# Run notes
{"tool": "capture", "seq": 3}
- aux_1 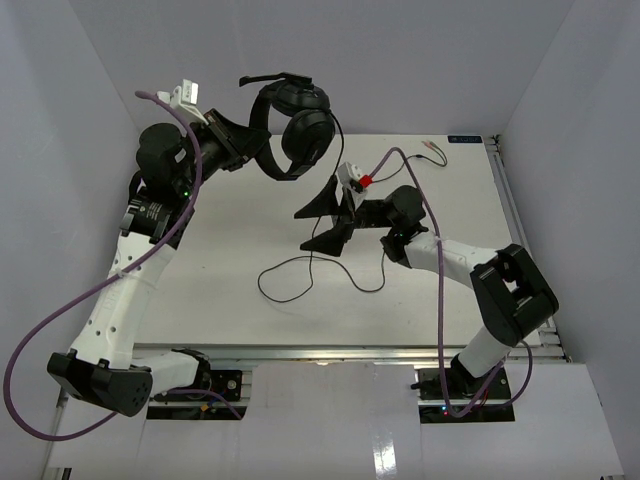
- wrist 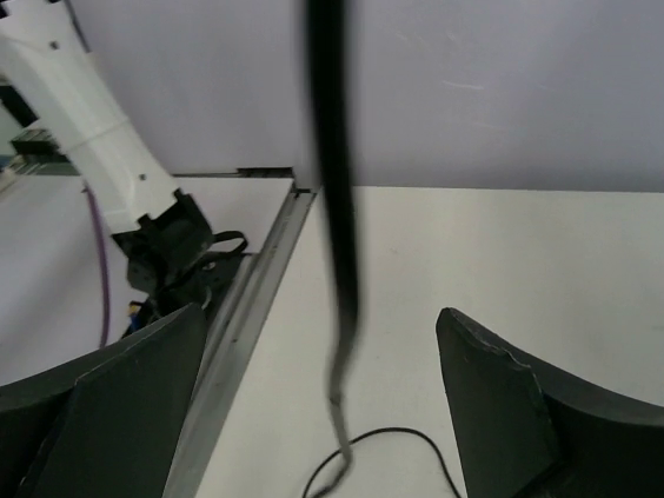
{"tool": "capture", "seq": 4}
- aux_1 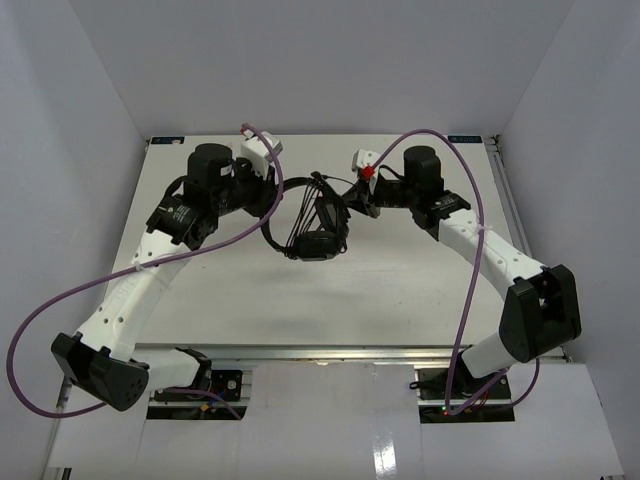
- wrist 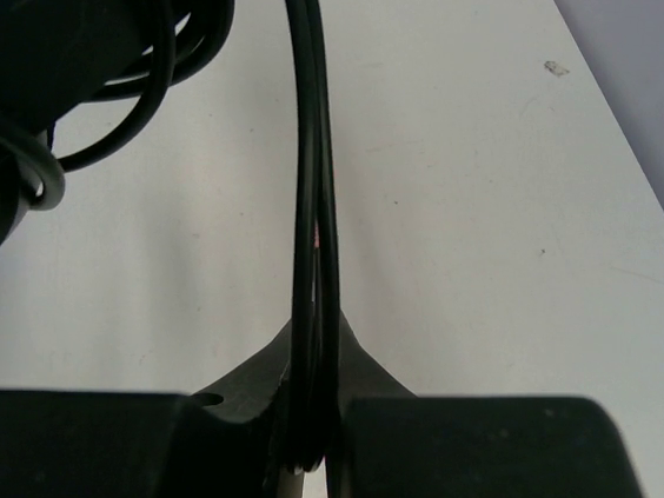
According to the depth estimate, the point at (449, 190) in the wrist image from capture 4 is 46.5 cm from the camera.
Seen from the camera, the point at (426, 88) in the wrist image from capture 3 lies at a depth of 64.7 cm.
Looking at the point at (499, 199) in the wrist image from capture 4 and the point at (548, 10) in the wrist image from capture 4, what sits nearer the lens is the point at (499, 199) in the wrist image from capture 4.
